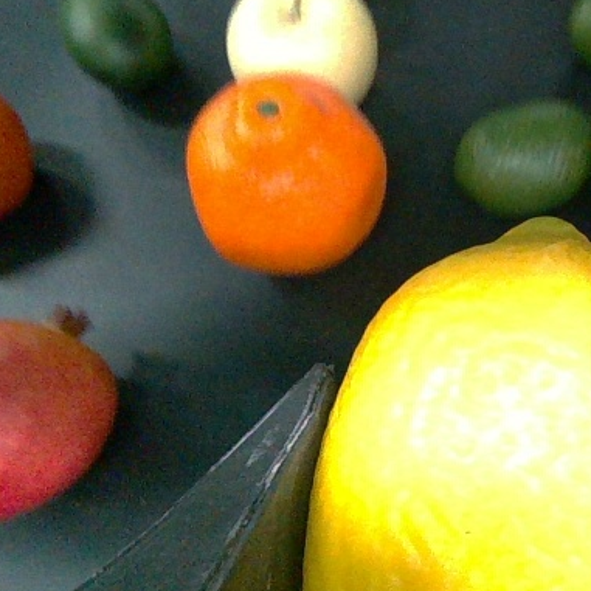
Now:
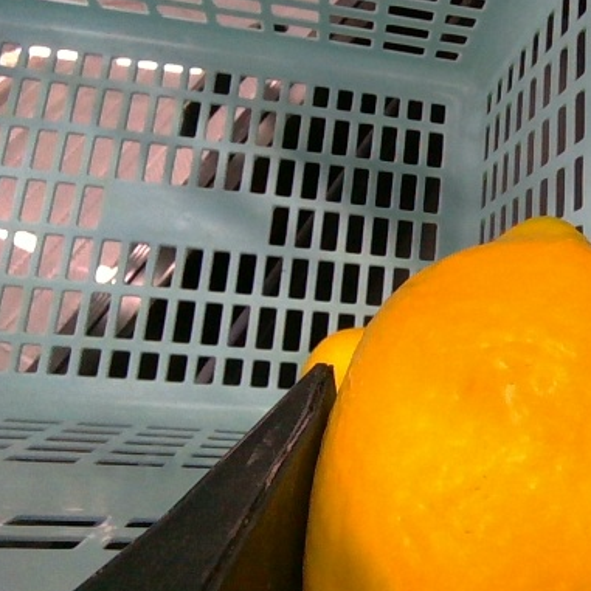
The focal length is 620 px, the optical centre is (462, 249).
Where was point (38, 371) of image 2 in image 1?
out of view
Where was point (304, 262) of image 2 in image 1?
out of view
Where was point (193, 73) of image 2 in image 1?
out of view
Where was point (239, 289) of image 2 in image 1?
out of view
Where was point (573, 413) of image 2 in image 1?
moved
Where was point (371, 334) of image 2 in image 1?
moved
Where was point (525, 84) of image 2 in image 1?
out of view
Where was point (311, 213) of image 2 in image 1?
out of view
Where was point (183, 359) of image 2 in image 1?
out of view
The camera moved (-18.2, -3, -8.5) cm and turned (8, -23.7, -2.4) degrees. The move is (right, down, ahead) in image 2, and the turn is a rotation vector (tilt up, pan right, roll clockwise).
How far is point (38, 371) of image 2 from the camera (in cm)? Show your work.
Same point in image 1: out of view, so can't triangulate
Estimated depth ≈ 30.1 cm
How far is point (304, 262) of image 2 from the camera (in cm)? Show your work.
Same point in image 1: out of view, so can't triangulate
Estimated depth ≈ 33.4 cm
